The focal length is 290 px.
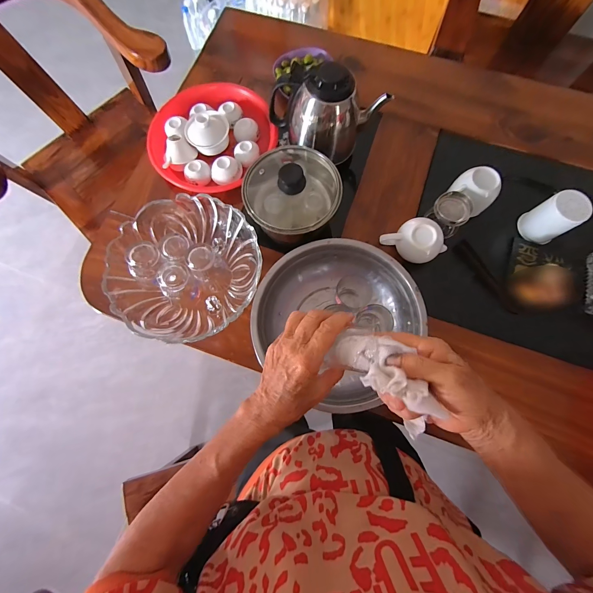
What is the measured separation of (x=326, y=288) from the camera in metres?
0.520

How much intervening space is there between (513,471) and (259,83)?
0.790 meters

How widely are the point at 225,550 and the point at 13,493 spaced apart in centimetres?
147.6

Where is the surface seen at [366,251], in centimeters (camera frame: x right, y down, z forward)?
(11.4, -7.3, 46.5)

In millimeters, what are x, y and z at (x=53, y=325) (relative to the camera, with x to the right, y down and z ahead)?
(-1095, 130, 1285)

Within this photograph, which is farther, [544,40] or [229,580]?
[544,40]

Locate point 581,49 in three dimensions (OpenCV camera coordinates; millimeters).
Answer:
(991, -860, 994)

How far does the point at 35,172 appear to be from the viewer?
980 millimetres

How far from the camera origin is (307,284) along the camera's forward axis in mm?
502

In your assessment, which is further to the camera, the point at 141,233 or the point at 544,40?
the point at 544,40

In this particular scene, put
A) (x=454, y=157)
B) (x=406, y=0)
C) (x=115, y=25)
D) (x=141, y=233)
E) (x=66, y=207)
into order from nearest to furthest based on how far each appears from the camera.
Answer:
(x=141, y=233), (x=454, y=157), (x=115, y=25), (x=66, y=207), (x=406, y=0)

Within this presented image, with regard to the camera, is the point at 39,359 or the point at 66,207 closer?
the point at 66,207

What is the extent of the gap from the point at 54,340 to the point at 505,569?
1587 millimetres

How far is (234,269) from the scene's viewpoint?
0.485m

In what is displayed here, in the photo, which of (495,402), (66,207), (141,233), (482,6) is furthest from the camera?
(482,6)

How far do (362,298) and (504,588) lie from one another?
1.193ft

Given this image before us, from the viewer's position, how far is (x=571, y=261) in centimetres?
58.3

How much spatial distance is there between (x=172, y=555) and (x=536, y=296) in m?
0.618

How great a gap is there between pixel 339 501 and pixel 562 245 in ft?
2.199

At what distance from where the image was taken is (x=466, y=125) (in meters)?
0.590

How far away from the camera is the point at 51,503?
1.103 m

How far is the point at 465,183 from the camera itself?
20.00 inches

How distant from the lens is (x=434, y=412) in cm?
24.3
